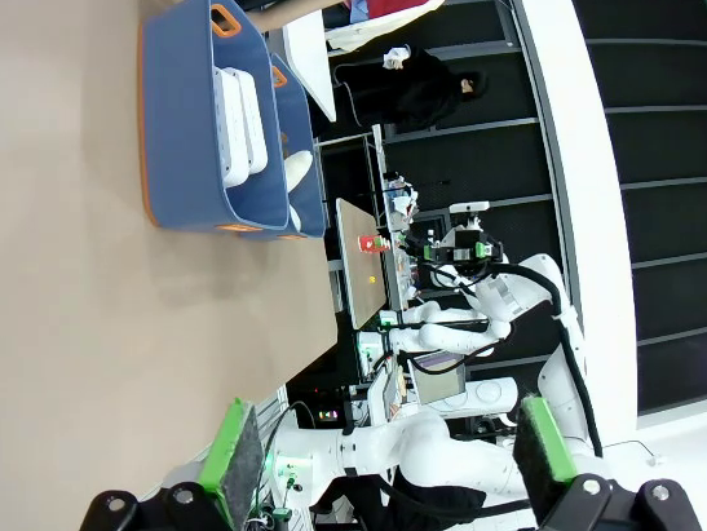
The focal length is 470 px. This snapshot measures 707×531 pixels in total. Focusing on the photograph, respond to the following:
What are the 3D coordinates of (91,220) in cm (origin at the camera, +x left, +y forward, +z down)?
(22.4, 35.7, -4.0)

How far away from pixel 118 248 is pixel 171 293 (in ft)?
0.308

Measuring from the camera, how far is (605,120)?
13.070 ft

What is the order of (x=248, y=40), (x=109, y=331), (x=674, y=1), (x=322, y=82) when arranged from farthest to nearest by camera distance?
(x=674, y=1)
(x=322, y=82)
(x=248, y=40)
(x=109, y=331)

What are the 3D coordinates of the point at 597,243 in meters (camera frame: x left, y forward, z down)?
(-2.294, 4.001, -0.221)

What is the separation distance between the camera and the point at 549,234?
4.335m

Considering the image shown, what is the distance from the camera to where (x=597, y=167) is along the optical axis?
400.1 centimetres

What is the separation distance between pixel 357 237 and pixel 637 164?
327.5 centimetres

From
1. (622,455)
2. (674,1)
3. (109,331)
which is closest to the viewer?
(109,331)

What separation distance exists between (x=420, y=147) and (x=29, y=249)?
14.880 ft

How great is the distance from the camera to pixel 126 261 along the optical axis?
0.399m

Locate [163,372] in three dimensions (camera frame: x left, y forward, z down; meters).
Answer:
(0.189, 0.432, 0.105)

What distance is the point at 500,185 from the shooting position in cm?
442.0

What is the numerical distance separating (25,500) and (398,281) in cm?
325.8

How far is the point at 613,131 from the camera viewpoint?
3.976m

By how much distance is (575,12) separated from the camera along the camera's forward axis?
4048mm

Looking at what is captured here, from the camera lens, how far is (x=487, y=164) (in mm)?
4440

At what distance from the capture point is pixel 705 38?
12.316 feet

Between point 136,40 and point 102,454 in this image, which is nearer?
point 102,454

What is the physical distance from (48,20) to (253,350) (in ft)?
1.648

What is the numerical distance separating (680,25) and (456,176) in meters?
3.255

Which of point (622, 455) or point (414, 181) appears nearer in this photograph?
point (622, 455)

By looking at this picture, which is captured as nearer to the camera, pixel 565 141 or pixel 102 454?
pixel 102 454
